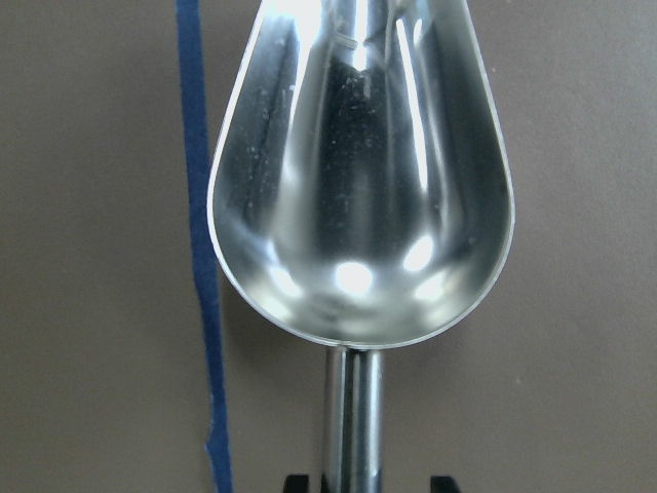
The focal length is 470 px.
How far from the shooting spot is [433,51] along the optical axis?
190 millimetres

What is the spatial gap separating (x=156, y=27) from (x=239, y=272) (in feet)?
0.382

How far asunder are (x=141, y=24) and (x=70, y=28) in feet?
0.097

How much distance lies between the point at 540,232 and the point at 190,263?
145 millimetres

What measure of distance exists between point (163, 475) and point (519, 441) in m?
0.144

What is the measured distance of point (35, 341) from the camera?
190 mm

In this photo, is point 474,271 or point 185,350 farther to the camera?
point 185,350

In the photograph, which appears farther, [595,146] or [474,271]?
[595,146]

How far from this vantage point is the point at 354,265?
17.6 cm

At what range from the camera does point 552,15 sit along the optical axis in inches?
8.00

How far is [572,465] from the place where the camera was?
0.193 metres

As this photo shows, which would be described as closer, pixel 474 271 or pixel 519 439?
pixel 474 271

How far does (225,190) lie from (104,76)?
85 mm

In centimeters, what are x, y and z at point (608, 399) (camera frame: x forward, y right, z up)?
(19.5, 11.5, -6.3)

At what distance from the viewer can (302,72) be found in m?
0.186

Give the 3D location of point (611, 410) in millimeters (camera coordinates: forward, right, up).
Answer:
(194, 116, -68)

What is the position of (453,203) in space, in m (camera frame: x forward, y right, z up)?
(0.181, 0.047, 0.016)

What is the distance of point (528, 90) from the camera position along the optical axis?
20.1cm

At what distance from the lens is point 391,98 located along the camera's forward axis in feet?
0.613

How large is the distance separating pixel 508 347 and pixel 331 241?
87 mm

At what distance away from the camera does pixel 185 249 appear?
0.193m
